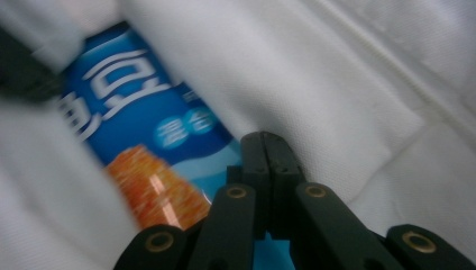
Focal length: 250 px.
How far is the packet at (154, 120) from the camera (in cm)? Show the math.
True size ≈ 5.7 cm
Endpoints: (103, 162), (192, 91)
Size in the image = sqrt((192 - 103)^2 + (162 - 91)^2) = 114 px
Distance = focal length * true size / size in the image = 250 * 5.7 / 114 = 12.5 cm
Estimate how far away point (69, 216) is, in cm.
10.7
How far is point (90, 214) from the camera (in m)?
0.095
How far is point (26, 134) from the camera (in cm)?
11.7
